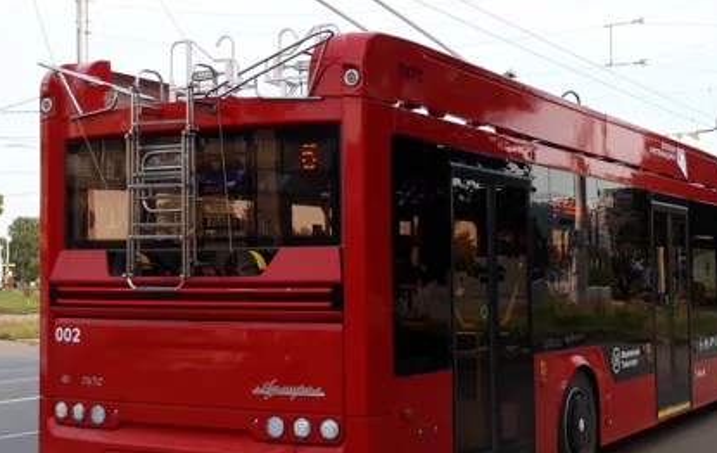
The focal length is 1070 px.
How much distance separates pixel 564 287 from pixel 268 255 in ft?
10.3

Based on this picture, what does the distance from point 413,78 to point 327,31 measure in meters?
0.68

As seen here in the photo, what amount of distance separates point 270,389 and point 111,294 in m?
1.38

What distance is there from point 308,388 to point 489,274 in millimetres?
1828

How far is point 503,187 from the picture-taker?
26.0ft

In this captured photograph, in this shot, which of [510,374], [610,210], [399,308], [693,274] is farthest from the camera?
[693,274]

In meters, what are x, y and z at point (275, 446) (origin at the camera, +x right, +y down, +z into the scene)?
(-0.49, 1.31, 6.46)

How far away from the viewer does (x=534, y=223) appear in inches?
331

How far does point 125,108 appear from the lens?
23.6 ft

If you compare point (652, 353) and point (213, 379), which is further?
point (652, 353)

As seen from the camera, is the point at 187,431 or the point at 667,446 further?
the point at 667,446

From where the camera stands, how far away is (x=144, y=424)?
695 cm

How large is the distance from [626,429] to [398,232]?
457 cm

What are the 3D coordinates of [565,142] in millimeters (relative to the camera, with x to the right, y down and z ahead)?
(1781, -720, 9178)

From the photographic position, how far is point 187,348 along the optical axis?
6787 mm

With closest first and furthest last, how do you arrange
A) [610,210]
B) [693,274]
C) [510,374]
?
[510,374]
[610,210]
[693,274]

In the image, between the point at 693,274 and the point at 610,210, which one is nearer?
the point at 610,210

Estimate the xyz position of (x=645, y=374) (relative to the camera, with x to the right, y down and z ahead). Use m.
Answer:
(2.84, 1.46, 10.63)

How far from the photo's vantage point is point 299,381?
641 centimetres

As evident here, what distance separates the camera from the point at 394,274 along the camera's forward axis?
21.4 ft

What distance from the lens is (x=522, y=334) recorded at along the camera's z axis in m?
7.99

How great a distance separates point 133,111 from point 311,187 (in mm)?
1388

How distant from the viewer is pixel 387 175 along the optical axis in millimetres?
6550
